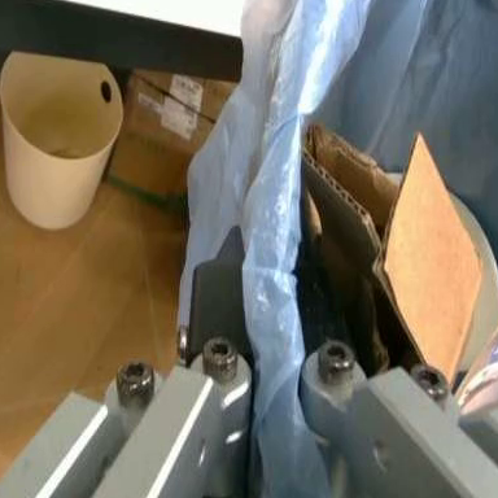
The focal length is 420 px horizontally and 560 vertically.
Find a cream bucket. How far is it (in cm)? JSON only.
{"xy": [59, 134], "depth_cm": 97.4}
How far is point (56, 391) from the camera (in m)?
0.842
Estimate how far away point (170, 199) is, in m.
1.074
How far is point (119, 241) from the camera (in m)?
1.019
